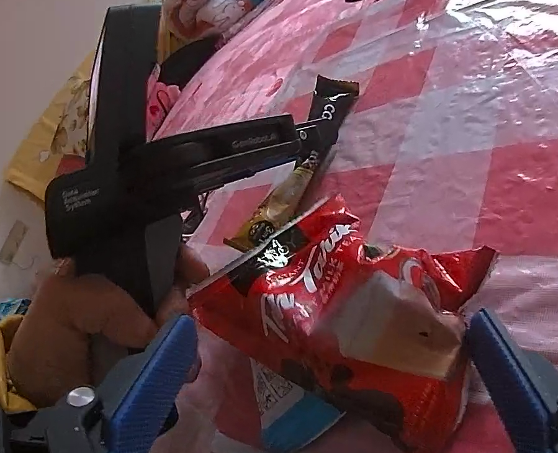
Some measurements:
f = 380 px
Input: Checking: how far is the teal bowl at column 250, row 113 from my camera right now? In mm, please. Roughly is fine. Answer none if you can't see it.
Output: none
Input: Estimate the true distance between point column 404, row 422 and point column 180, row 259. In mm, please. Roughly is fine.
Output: 128
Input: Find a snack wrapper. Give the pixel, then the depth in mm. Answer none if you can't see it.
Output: column 365, row 331, 108 mm
